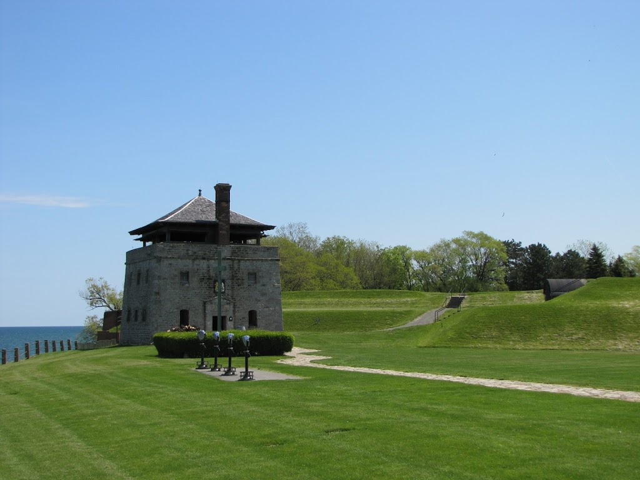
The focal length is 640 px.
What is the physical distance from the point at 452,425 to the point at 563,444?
1.99m

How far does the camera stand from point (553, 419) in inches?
430

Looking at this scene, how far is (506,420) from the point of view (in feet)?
35.7

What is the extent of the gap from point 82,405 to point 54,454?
5.00 m

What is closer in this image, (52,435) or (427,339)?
(52,435)

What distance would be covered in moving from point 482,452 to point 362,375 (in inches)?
373

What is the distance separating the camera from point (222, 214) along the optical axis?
43062 millimetres

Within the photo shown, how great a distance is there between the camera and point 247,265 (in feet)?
144

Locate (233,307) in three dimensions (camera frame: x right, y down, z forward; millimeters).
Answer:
(-5837, 4573, 43031)

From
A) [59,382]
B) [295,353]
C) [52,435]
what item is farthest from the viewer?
[295,353]

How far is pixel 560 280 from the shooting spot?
61438 mm

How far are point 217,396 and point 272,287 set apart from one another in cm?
2907

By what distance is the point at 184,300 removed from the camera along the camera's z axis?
41.6 m

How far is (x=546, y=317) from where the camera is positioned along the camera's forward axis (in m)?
42.4

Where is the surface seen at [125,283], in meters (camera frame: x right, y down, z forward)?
(-14.59, 3.25, 47.81)

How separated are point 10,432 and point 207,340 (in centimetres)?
1558

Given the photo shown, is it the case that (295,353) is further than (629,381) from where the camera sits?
Yes

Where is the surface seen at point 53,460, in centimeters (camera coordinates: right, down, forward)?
(-434, 359, 1038)

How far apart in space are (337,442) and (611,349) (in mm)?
30316

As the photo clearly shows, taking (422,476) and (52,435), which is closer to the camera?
(422,476)

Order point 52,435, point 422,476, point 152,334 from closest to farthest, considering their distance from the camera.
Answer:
point 422,476 → point 52,435 → point 152,334

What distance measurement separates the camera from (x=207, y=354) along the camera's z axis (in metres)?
29.4

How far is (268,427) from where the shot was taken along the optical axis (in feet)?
37.2
